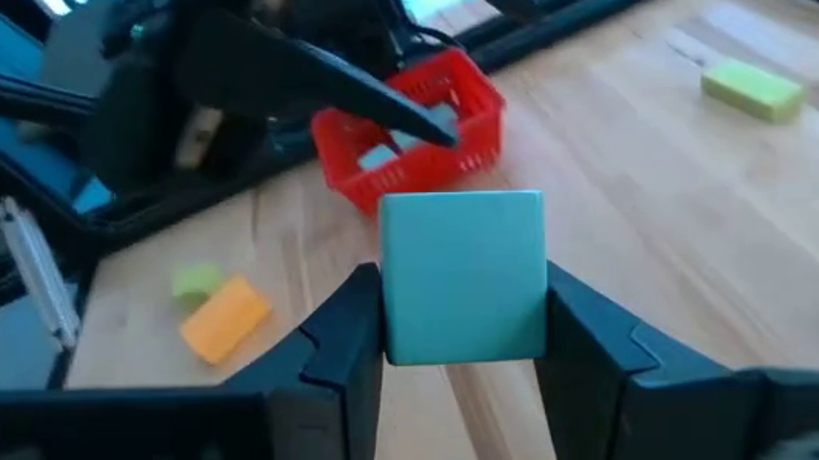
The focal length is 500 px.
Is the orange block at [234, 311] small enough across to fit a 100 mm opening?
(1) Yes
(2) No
1
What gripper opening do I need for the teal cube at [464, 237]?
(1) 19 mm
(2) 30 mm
2
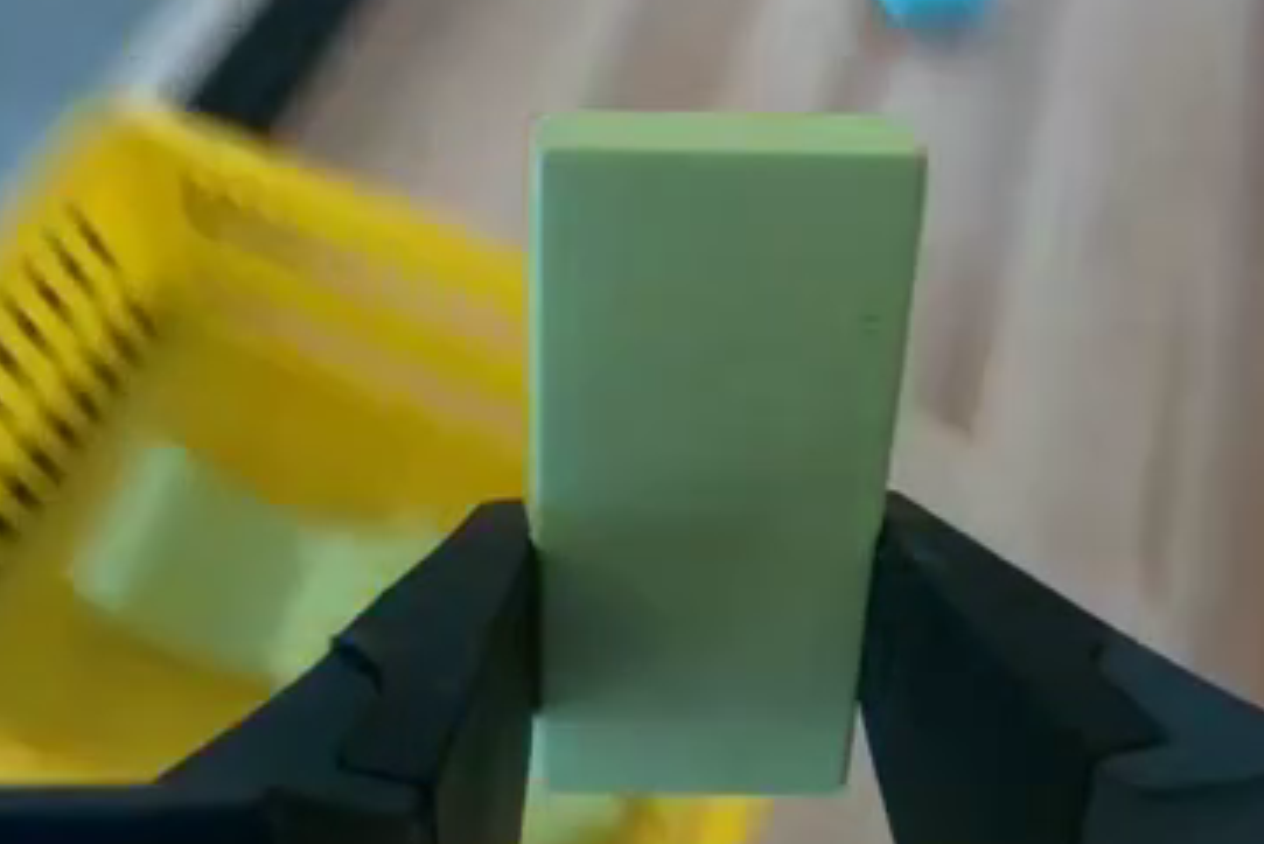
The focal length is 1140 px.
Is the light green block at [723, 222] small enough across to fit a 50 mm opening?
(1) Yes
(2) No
1
